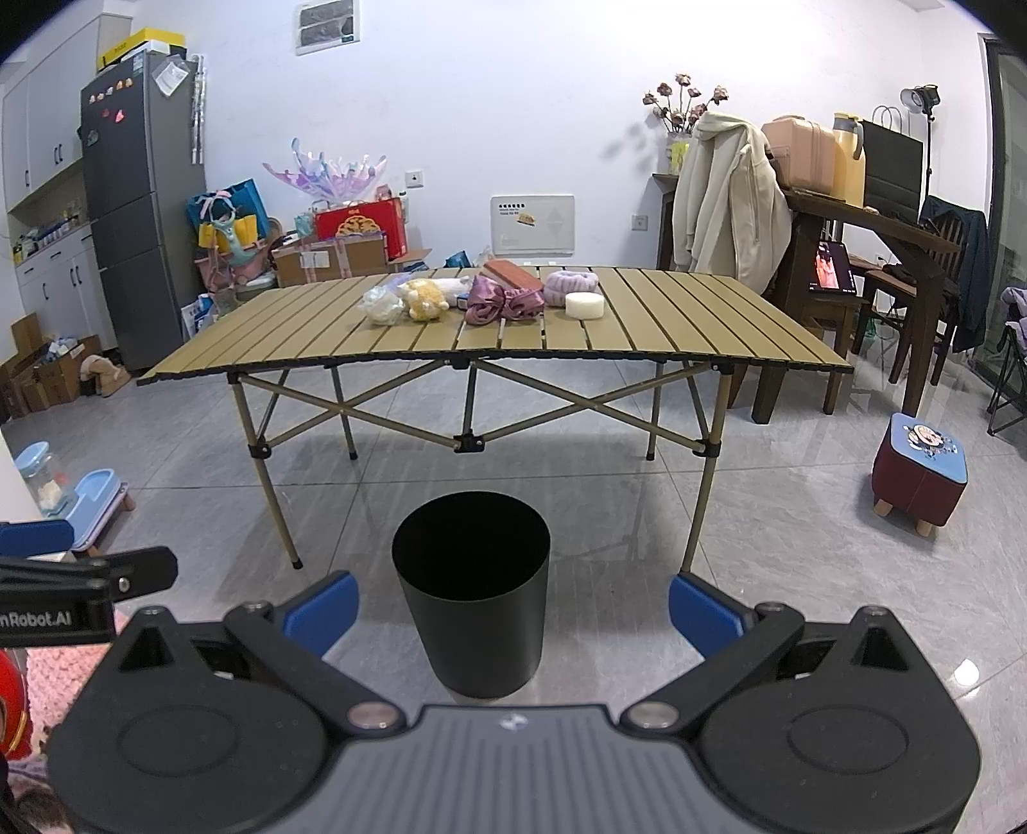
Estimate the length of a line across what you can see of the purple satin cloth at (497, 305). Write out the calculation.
Actual span ≈ 10.5 cm
Edge pixels: (468, 297), (533, 316)
Span in pixels = √((533 - 468)² + (316 - 297)²) = 68 px
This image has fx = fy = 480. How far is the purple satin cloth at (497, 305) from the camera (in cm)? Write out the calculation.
Distance = focal length × actual span / span in pixels = 480 × 10.5 / 68 = 74.1 cm
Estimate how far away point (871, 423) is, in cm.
143.8
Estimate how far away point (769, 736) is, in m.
0.05
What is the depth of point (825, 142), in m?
0.94
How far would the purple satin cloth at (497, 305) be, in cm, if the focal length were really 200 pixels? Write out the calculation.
Distance = focal length × actual span / span in pixels = 200 × 10.5 / 68 = 30.9 cm
